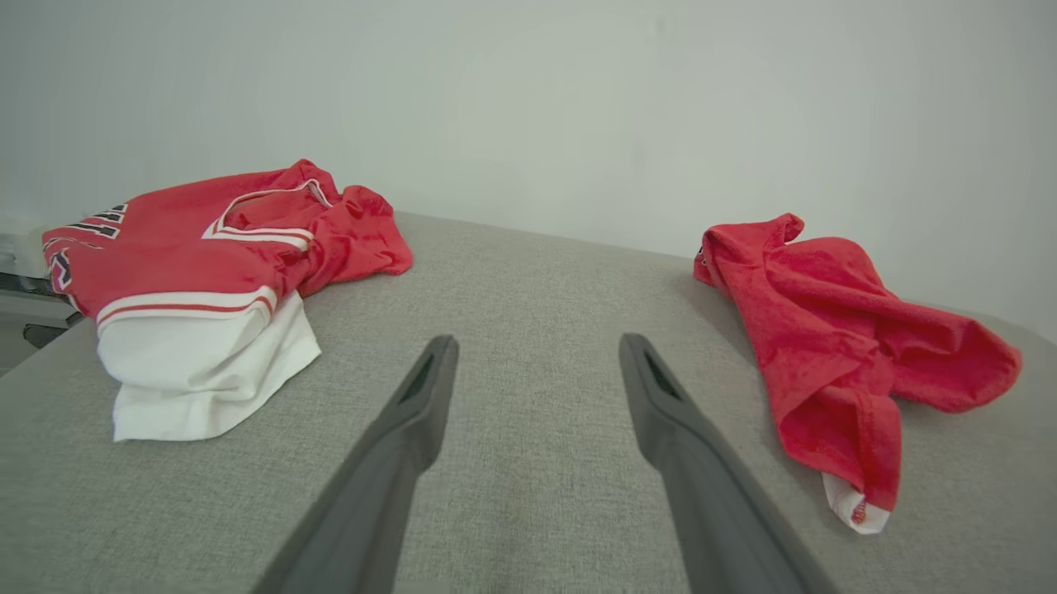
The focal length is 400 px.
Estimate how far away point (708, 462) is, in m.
0.070
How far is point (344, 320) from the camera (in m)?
0.270
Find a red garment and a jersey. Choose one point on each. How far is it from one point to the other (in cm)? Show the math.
Red garment: at (826, 331), depth: about 25.7 cm
Jersey: at (190, 256), depth: about 24.5 cm
Difference across the image: about 40.8 cm
Depth difference = 25.7 - 24.5 = 1.2 cm
Straight-line distance = sqrt(difference across the image^2 + depth difference^2) = sqrt(40.8^2 + 1.2^2) = 40.8 cm
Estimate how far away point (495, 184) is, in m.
0.627
